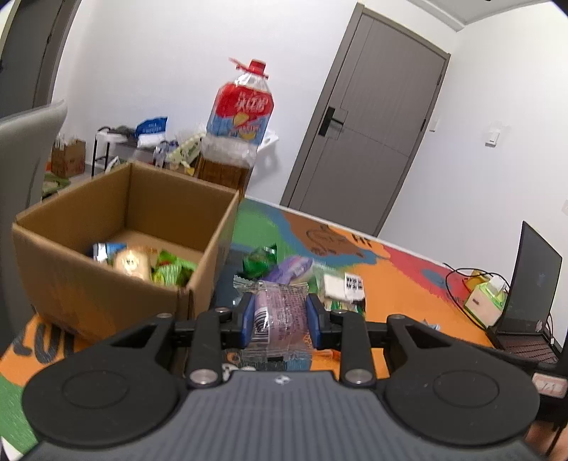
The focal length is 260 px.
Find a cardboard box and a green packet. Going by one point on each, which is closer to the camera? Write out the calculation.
Cardboard box: at (67, 160), depth ≈ 166.5 cm
Green packet: at (257, 265), depth ≈ 32.3 cm
Compare the depths: 32.3 < 166.5
Closer to the camera: green packet
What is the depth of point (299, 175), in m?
1.955
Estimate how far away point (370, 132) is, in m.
1.796
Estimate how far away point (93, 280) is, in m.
0.126
